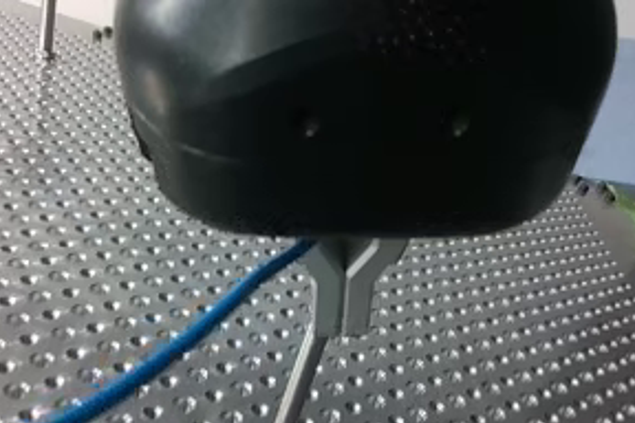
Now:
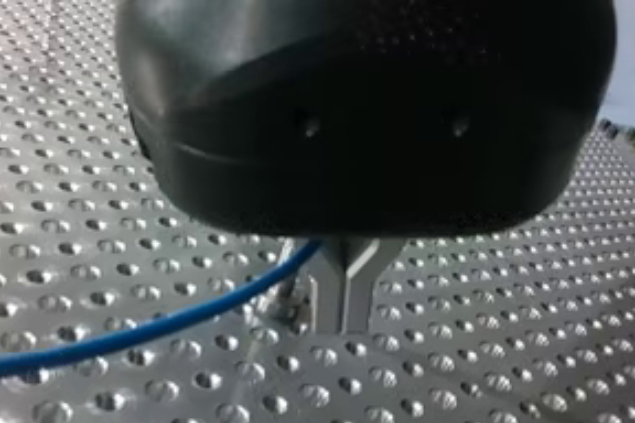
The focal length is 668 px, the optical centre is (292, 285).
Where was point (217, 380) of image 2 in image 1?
out of view
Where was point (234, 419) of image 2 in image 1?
out of view
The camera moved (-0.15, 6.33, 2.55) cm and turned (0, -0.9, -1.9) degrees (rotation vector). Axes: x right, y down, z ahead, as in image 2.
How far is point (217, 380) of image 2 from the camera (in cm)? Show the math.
Same point in image 1: out of view, so can't triangulate
Depth ≈ 18.8 cm
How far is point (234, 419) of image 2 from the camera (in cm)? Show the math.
Same point in image 1: out of view, so can't triangulate
Depth ≈ 17.6 cm
